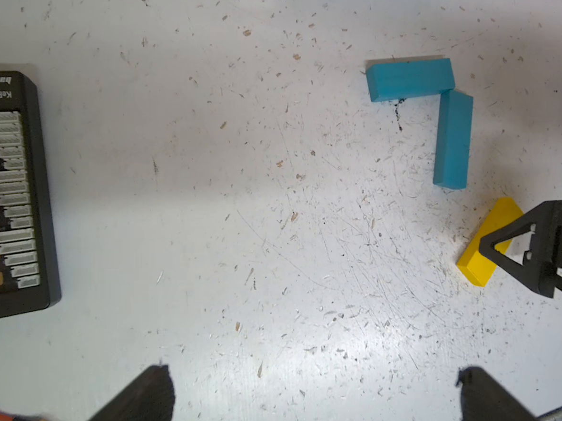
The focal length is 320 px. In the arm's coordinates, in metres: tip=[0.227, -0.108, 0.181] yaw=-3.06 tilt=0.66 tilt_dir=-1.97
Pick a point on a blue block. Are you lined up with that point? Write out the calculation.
Blue block: at (407, 79)
Going straight down, the gripper lands at: (243, 292)
Error right in the picture ≈ 0.147 m
Error up in the picture ≈ 0.181 m
Picture right, in the arm's axes = (cos(yaw), sin(yaw)) = (cos(-3.06), sin(-3.06)) = (-0.997, -0.082)
Picture up, in the arm's axes = (-sin(yaw), cos(yaw)) = (0.082, -0.997)
Move = error right × picture right + error up × picture up = 0.147 × (-0.997, -0.082) + 0.181 × (0.082, -0.997) = (-0.132, -0.193) m
New position = tip + move = (0.227, -0.108) + (-0.132, -0.193) = (0.095, -0.301) m
Distance to move = √((-0.132)² + (-0.193)²) = 0.234 m
Lined up (within 0.02 m)? 0.234 ≥ 0.02, so no
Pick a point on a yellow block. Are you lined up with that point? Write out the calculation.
Yellow block: at (477, 268)
Going straight down, the gripper lands at: (243, 292)
Error right in the picture ≈ 0.227 m
Error up in the picture ≈ 0.012 m
Picture right, in the arm's axes = (cos(yaw), sin(yaw)) = (cos(-3.06), sin(-3.06)) = (-0.997, -0.082)
Picture up, in the arm's axes = (-sin(yaw), cos(yaw)) = (0.082, -0.997)
Move = error right × picture right + error up × picture up = 0.227 × (-0.997, -0.082) + 0.012 × (0.082, -0.997) = (-0.225, -0.031) m
New position = tip + move = (0.227, -0.108) + (-0.225, -0.031) = (0.002, -0.139) m
Distance to move = √((-0.225)² + (-0.031)²) = 0.227 m
Lined up (within 0.02 m)? 0.227 ≥ 0.02, so no
